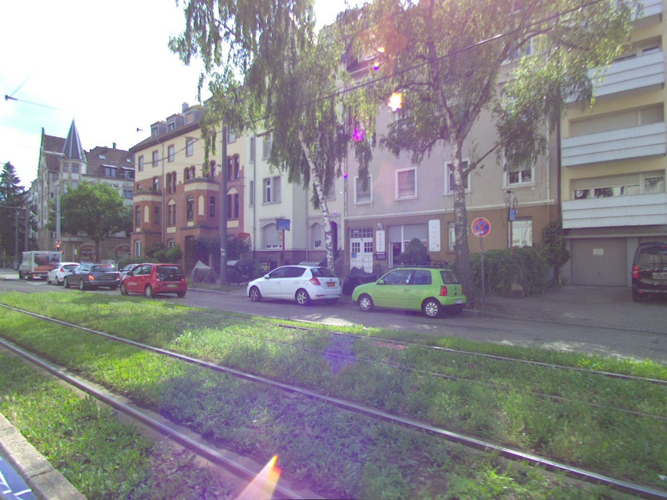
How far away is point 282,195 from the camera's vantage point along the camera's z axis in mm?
30505

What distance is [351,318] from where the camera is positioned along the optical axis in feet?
39.0

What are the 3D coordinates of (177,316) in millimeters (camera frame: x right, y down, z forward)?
(-4044, 1666, 10609)

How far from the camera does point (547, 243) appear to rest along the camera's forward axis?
67.2 ft

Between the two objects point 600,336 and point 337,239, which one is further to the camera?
point 337,239

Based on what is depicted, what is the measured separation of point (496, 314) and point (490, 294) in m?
4.21

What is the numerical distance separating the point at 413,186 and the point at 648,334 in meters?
17.2

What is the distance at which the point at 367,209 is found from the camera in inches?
1082

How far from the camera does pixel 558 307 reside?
13597mm

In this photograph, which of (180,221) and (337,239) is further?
(180,221)

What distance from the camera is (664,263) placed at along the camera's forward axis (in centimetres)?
1342

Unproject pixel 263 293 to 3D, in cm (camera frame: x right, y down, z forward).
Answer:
(-277, 168, 1629)

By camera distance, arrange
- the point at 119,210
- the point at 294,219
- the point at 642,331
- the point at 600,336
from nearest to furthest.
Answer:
the point at 600,336 → the point at 642,331 → the point at 294,219 → the point at 119,210

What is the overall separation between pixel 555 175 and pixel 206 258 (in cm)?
2217

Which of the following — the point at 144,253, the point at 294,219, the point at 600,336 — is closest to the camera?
the point at 600,336

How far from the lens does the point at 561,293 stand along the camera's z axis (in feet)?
54.7

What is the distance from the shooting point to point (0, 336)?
26.5 ft

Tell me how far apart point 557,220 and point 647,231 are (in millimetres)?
3467

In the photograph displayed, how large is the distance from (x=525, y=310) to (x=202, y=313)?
31.9 ft

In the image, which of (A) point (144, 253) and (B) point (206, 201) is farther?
(A) point (144, 253)

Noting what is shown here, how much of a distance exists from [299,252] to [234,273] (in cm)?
828

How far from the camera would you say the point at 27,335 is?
7894 mm

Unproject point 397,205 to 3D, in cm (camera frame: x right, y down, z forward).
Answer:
(398, -273, 2603)
